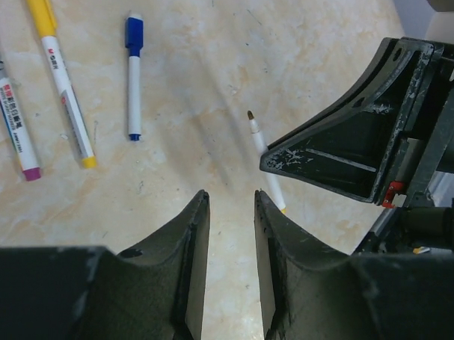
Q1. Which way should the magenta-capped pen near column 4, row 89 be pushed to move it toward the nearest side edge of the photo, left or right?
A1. left

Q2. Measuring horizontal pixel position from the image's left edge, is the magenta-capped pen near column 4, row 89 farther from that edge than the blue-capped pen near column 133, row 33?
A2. no

